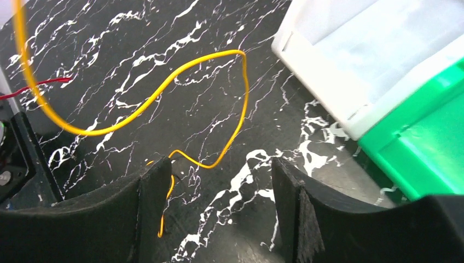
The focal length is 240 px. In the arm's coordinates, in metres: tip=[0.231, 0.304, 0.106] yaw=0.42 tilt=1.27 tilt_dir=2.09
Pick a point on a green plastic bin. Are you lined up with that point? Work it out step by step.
Green plastic bin: at (424, 172)
Where the gripper would land if lowered vertically: (251, 185)
Gap right in the image ≈ 0.126 m
Gap up in the image ≈ -0.006 m, ignoring height (the point only appears above the landing spot because of the viewpoint)
Image right, in the arm's axes = (cos(yaw), sin(yaw)) = (cos(0.42), sin(0.42)) = (0.913, 0.408)
Image up, in the arm's axes = (-sin(yaw), cos(yaw)) = (-0.408, 0.913)
Move = gap right × image right + gap up × image up = 0.126 × (0.913, 0.408) + (-0.006) × (-0.408, 0.913) = (0.117, 0.046) m
Goal = tip + move = (0.231, 0.304) + (0.117, 0.046) = (0.348, 0.350) m
Distance to move = √(0.117² + 0.046²) = 0.126 m
Lined up (within 0.02 m)? 0.126 ≥ 0.02, so no
